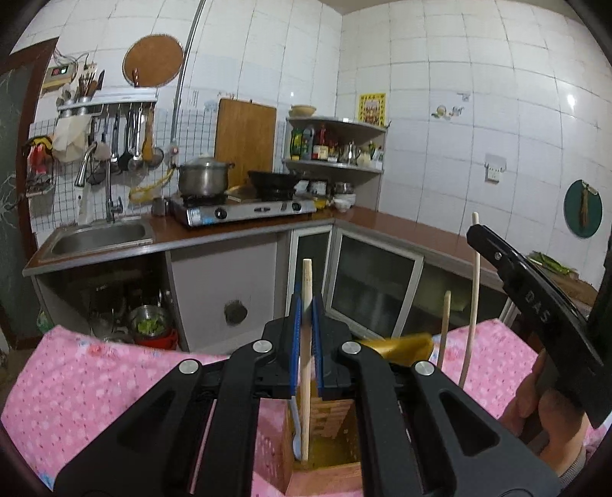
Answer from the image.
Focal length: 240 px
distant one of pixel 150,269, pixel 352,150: Pixel 352,150.
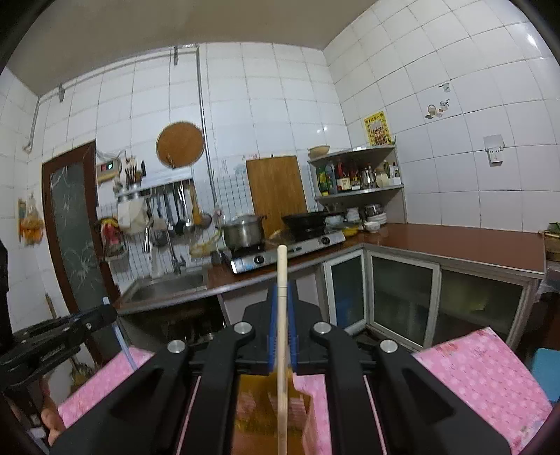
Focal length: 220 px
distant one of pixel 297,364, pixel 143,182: Pixel 143,182.
